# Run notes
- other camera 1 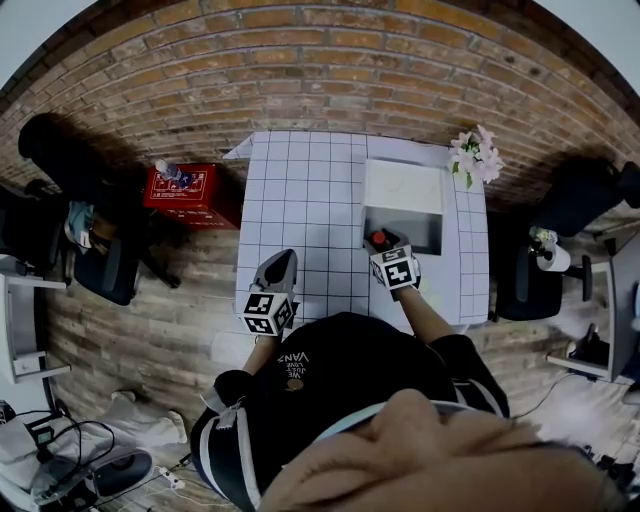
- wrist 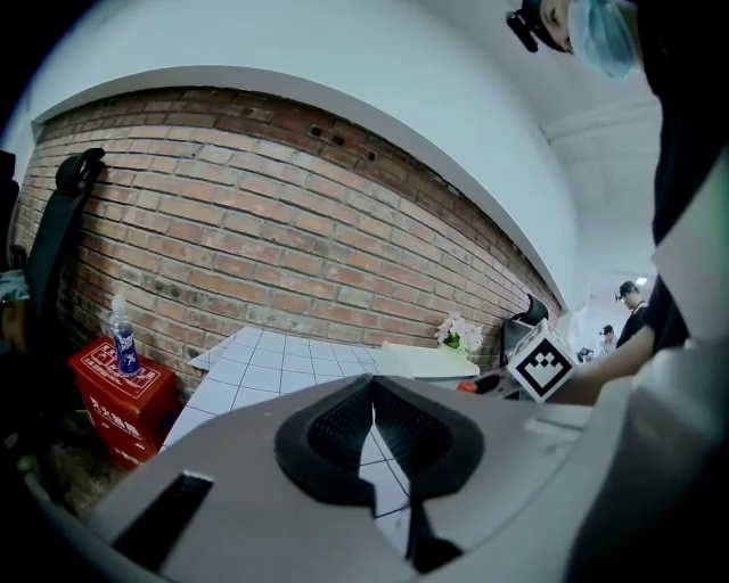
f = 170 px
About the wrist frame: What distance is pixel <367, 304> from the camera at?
0.557 m
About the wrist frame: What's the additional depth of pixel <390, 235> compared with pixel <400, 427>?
0.476 m
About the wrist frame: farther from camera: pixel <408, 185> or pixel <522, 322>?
pixel <522, 322>
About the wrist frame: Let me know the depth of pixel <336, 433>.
0.067 m
